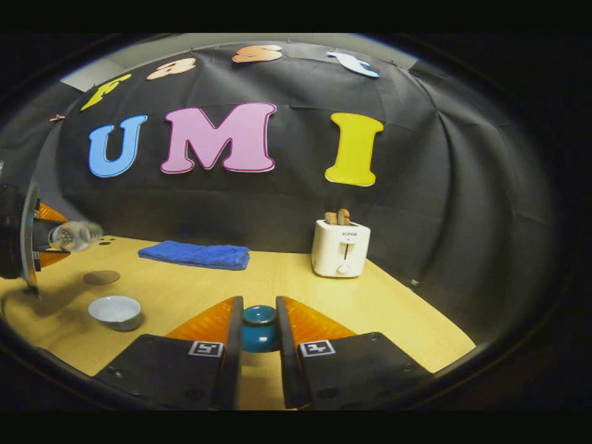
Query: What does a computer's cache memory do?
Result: It keeps frequently used data close to the processor so it can be reached quickly.
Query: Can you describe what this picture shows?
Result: A gripper with orange fingers is at a teal cup or bowl on a light wooden table with a blue cloth, a pale bowl and a white toaster, in front of a black backdrop with colourful letters.
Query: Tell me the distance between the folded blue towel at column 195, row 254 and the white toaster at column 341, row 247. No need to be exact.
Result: 408mm
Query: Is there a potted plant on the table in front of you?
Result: No, there is no potted plant on the table.
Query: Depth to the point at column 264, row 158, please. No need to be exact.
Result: 530mm
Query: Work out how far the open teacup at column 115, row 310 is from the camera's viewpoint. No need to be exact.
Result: 136mm
